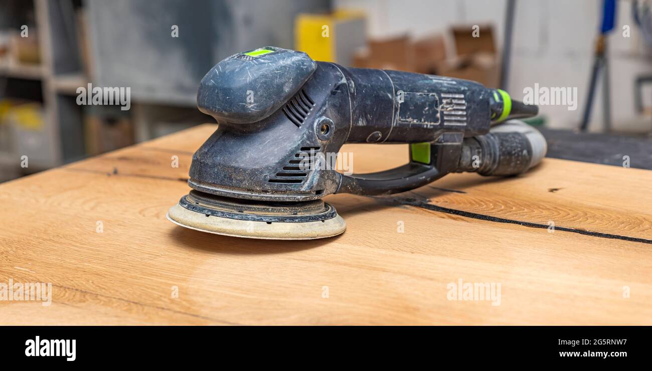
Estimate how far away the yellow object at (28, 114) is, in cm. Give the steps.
Edge pixels: (8, 117), (43, 117)
Actual size ≈ 15.5 cm
Size in pixels = 43 − 8 = 35 px
Focal length ≈ 680 px
Depth = focal length × actual size / size in pixels = 680 × 15.5 / 35 = 301.1 cm
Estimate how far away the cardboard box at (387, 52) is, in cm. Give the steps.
Edge pixels: (353, 56), (414, 61)
Actual size ≈ 19.8 cm
Size in pixels = √((414 − 353)² + (61 − 56)²) = 61 px
Depth = focal length × actual size / size in pixels = 680 × 19.8 / 61 = 220.7 cm
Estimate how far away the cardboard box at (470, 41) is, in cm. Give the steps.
Edge pixels: (453, 40), (496, 38)
Actual size ≈ 14.6 cm
Size in pixels = √((496 − 453)² + (40 − 38)²) = 43 px
Depth = focal length × actual size / size in pixels = 680 × 14.6 / 43 = 230.9 cm
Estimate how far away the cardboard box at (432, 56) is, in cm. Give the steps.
Edge pixels: (431, 35), (430, 73)
Actual size ≈ 12.9 cm
Size in pixels = √((431 − 430)² + (73 − 35)²) = 38 px
Depth = focal length × actual size / size in pixels = 680 × 12.9 / 38 = 230.8 cm
